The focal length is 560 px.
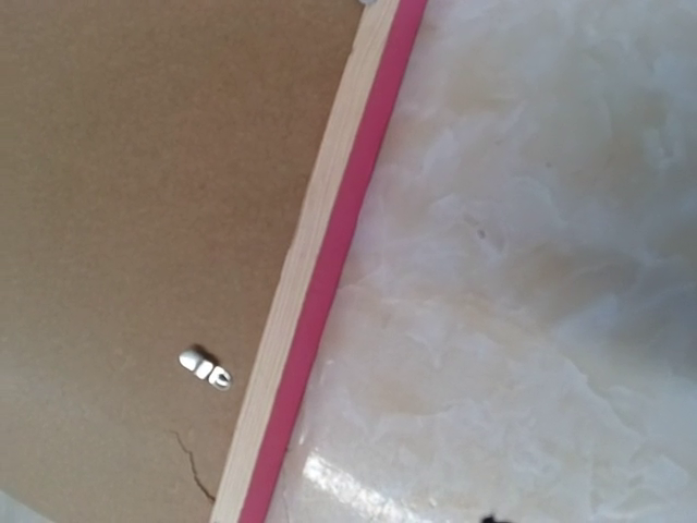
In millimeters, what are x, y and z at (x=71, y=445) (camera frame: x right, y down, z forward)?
(-133, 89, 248)

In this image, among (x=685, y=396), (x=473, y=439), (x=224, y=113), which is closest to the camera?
(x=685, y=396)

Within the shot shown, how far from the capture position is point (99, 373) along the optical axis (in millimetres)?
243

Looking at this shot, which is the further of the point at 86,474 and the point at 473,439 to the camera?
the point at 86,474

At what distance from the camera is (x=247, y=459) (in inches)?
8.41

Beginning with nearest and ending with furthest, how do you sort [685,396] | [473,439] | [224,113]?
[685,396] < [473,439] < [224,113]

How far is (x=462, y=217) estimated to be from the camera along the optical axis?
0.197 meters

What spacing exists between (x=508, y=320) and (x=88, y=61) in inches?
8.90

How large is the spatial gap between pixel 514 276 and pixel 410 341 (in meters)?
0.045

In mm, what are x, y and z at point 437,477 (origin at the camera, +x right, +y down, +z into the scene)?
(34, 78, 192)

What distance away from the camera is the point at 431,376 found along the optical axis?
19.7 cm

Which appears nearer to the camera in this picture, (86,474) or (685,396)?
(685,396)

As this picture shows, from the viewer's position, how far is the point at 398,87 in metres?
0.214

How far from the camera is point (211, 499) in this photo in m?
0.225

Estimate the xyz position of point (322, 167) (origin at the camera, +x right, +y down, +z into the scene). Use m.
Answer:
(-0.008, -0.036, 0.208)

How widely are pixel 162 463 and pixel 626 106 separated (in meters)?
0.233

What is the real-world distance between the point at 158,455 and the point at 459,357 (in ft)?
0.457

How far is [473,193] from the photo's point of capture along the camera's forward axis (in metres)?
0.196

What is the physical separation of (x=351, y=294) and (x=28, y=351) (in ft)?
0.556

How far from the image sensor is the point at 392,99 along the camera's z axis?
0.213 m

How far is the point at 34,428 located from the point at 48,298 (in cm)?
6.9

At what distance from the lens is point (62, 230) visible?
25.2 centimetres

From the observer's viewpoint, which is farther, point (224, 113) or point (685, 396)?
point (224, 113)
